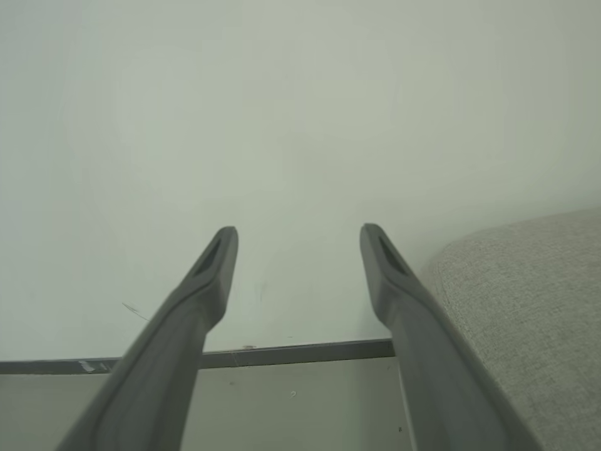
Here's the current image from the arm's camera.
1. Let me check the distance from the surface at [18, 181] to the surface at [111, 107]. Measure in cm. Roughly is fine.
22 cm.
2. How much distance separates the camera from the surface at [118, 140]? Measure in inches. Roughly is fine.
15 in.
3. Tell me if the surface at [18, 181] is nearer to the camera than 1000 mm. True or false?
True.
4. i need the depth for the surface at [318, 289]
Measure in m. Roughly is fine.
0.51 m.
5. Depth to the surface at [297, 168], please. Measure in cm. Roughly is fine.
40 cm.
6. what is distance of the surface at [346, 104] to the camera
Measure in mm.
351 mm.
